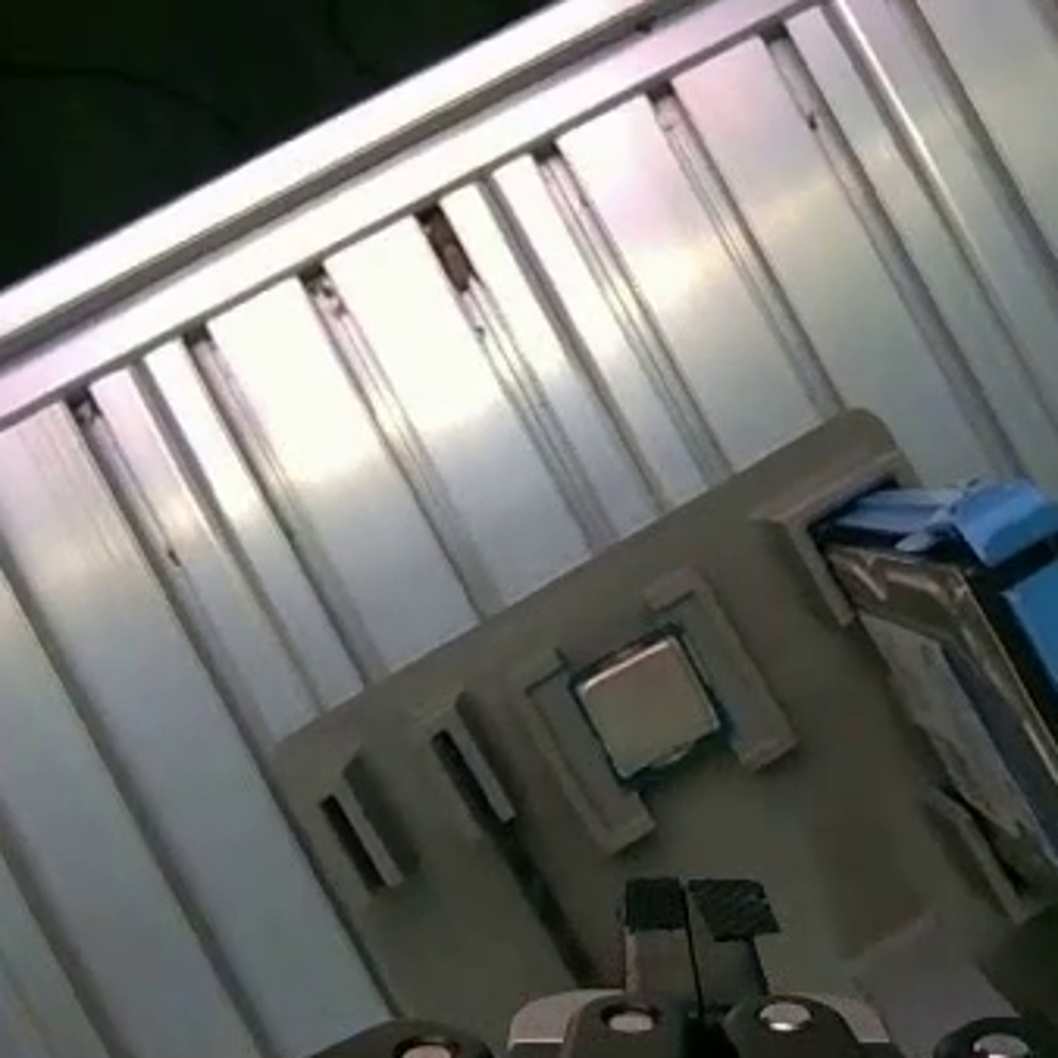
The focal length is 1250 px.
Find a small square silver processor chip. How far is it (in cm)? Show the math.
Location: (646, 699)
Endpoints: (596, 734), (702, 680)
Span in pixels = sqrt((702 - 596)^2 + (734 - 680)^2) = 119 px
Actual span ≈ 3.4 cm
Distance = focal length * actual span / span in pixels = 1250 * 3.4 / 119 = 35.7 cm
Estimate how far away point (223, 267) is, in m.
0.374
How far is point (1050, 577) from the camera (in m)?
0.218
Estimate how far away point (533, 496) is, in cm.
37.5
